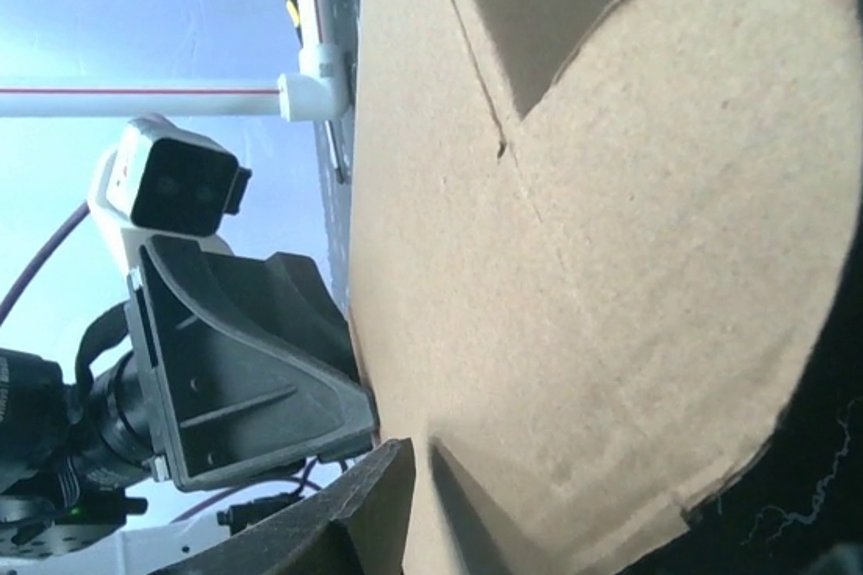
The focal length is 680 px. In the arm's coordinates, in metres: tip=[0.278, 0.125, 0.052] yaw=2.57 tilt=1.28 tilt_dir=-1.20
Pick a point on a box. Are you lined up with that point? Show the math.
Box: at (610, 135)
Where the gripper would land, going straight down: (490, 452)
Offset right in the picture ≈ 0.049 m
Offset up in the picture ≈ 0.064 m
Picture right, in the arm's axes = (cos(yaw), sin(yaw)) = (cos(2.57), sin(2.57)) = (-0.841, 0.541)
Picture up, in the arm's axes = (-sin(yaw), cos(yaw)) = (-0.541, -0.841)
Move = offset right × picture right + offset up × picture up = 0.049 × (-0.841, 0.541) + 0.064 × (-0.541, -0.841) = (-0.076, -0.027) m
New position = tip + move = (0.278, 0.125) + (-0.076, -0.027) = (0.202, 0.098) m
Distance to move = √((-0.076)² + (-0.027)²) = 0.081 m
Lined up (within 0.02 m)? 0.081 ≥ 0.02, so no
